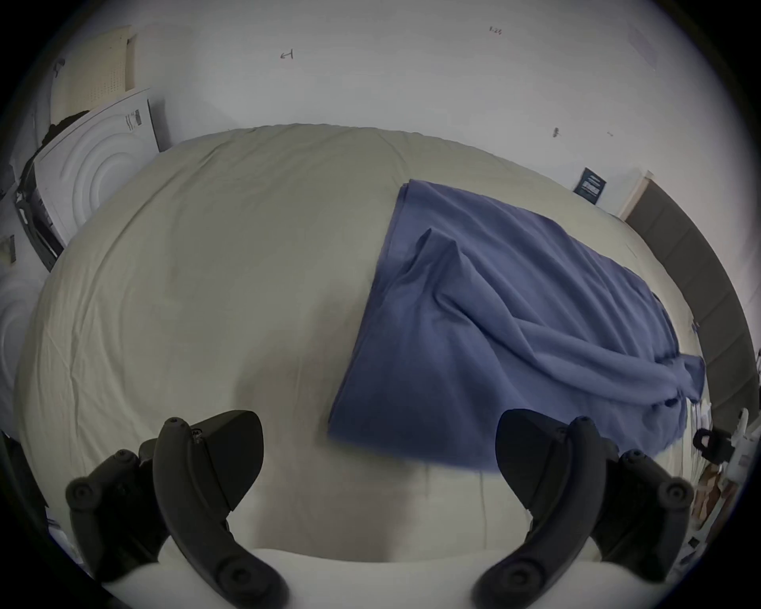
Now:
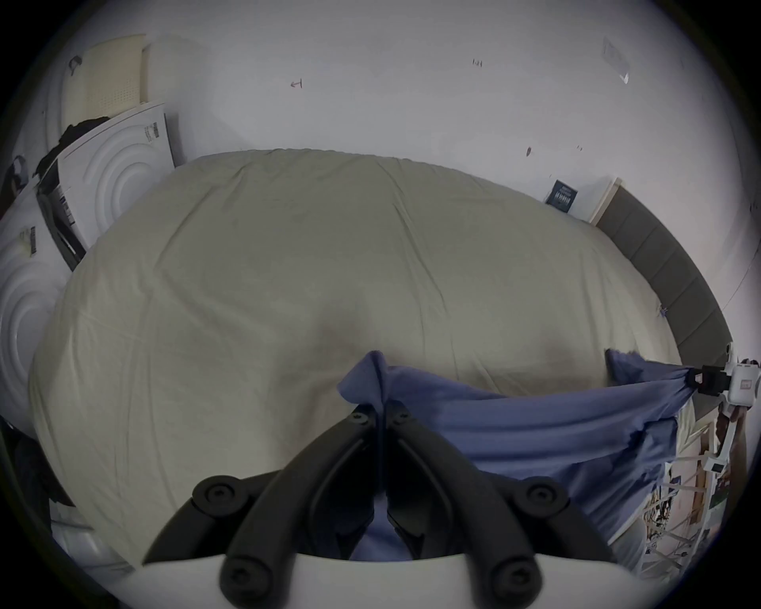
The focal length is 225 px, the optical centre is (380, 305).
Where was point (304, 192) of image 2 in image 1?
[271, 165]
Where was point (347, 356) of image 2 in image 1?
hidden
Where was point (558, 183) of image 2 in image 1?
[586, 171]
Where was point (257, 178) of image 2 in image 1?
[227, 155]
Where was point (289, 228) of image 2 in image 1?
[232, 211]
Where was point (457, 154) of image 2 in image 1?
[475, 131]
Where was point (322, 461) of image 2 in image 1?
on the gripper
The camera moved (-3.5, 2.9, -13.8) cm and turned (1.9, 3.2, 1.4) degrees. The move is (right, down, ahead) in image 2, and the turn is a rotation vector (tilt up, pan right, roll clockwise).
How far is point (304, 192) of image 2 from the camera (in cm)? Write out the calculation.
Match in image 1: (271, 165)
Lens distortion: too large to triangulate
Depth ≈ 43.0 cm
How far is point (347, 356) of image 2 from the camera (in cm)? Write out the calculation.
Match in image 1: hidden, so can't triangulate
Depth ≈ 22.6 cm
